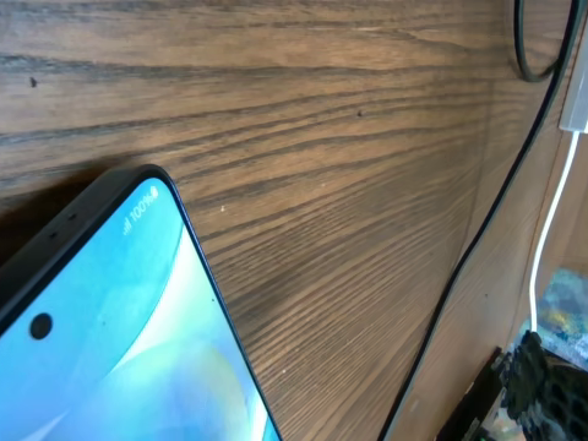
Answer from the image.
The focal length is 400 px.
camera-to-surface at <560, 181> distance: 403 mm.
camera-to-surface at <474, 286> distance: 318 mm.
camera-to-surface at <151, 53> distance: 82 mm.
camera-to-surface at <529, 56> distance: 249 mm.
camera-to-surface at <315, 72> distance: 116 mm.
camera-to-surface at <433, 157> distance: 188 mm.
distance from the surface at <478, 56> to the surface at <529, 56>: 89 mm.
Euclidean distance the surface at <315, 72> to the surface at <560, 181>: 402 mm.
